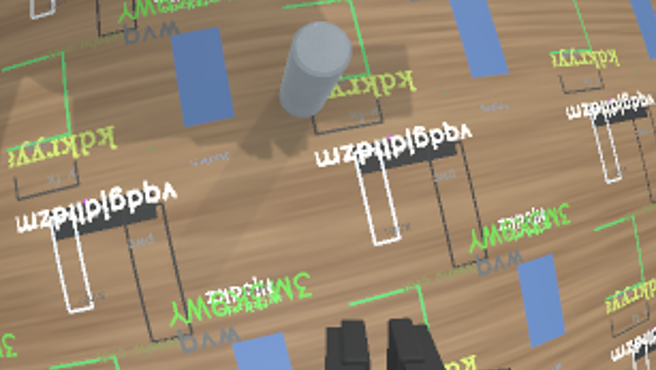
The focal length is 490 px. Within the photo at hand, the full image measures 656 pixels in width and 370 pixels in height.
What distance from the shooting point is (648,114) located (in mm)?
292

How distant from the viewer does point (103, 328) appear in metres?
0.219

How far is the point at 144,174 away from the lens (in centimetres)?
23.2

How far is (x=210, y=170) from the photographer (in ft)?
0.780

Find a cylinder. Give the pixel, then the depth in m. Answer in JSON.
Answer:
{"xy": [313, 67], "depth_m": 0.182}

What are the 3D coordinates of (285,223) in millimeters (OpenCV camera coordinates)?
(-21, 19, 241)

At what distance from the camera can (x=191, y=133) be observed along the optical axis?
0.781 feet

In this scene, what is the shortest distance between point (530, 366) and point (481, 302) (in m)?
0.054

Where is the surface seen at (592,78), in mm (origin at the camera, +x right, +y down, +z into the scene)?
(176, -72, 285)

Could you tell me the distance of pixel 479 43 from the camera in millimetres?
272

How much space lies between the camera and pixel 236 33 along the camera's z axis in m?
0.248

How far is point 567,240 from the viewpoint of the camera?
26.8cm
